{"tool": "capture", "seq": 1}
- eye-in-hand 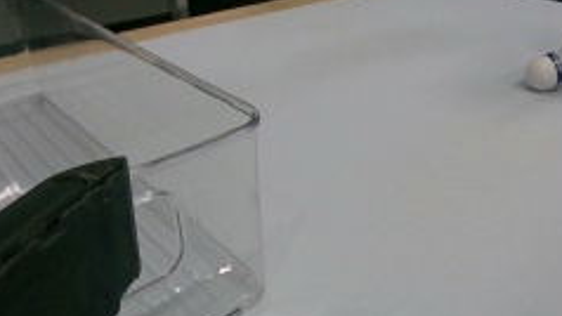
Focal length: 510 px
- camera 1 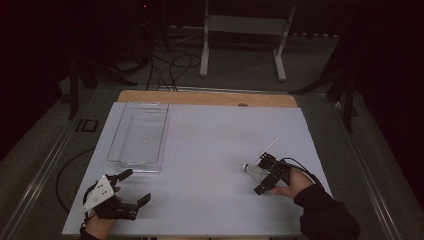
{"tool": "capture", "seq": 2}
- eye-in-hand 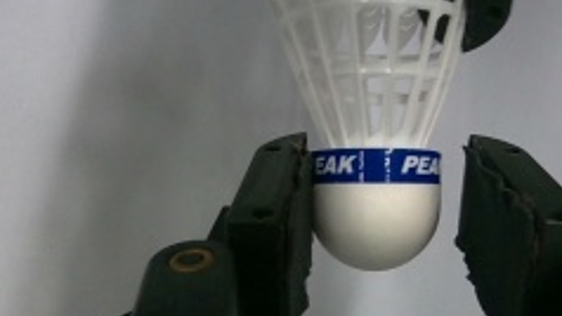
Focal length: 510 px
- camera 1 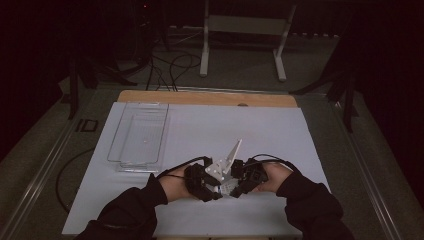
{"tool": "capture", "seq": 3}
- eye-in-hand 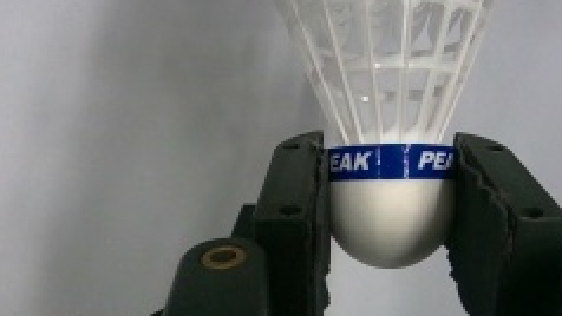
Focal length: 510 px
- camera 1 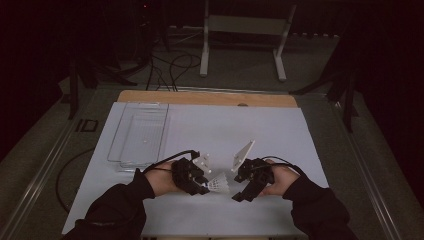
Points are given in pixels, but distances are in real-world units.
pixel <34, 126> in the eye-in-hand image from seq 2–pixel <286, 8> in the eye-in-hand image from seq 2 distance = 0.14 m.
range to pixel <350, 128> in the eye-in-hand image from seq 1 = 0.32 m.
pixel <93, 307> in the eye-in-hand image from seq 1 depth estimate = 0.08 m.
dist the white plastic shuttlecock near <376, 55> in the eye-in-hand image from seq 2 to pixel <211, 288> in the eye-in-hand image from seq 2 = 0.05 m.
